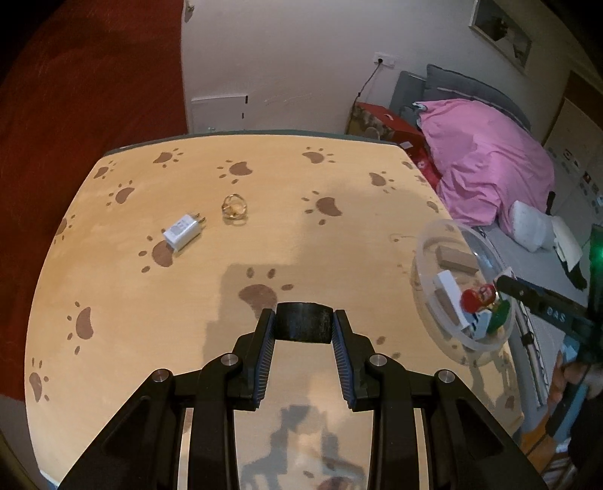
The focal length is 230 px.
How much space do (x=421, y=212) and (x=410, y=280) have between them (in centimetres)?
16.1

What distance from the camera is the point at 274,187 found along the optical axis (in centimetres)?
35.9

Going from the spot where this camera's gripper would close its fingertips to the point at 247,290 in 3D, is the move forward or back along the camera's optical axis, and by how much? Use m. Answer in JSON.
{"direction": "forward", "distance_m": 0.128}

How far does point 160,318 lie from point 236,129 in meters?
1.65

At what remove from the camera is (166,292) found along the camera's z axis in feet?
0.78

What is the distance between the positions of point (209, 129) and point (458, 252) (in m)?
1.72

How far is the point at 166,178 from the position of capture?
34.3cm

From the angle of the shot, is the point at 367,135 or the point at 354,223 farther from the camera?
the point at 367,135

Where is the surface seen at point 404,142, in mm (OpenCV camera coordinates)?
(622, -691, 1192)

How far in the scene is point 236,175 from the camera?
0.36 metres

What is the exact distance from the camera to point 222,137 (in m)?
0.43

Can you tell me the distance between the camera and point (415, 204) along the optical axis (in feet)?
1.30

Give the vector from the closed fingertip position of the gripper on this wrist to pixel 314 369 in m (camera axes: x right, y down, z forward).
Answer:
(0.013, 0.082, 0.089)

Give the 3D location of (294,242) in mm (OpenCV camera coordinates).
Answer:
(-9, -18, 304)

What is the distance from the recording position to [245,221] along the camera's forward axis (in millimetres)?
313

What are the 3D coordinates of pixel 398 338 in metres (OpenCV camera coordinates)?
(0.116, 0.098, 0.249)

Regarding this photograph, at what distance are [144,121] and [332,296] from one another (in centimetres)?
95.0

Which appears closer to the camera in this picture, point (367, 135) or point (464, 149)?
point (464, 149)

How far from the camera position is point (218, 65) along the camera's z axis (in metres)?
1.06

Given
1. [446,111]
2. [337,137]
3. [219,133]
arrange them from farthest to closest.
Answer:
[446,111]
[337,137]
[219,133]

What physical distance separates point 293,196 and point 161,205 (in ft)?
0.69

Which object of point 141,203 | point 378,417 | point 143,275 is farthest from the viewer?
point 141,203

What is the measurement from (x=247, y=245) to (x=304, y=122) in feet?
5.21

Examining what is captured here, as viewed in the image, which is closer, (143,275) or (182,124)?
(143,275)

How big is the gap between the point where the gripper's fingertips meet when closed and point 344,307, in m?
0.14

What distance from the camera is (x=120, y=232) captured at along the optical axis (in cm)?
27.1

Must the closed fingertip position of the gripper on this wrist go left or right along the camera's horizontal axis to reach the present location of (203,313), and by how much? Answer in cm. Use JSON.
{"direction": "left", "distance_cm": 10.7}
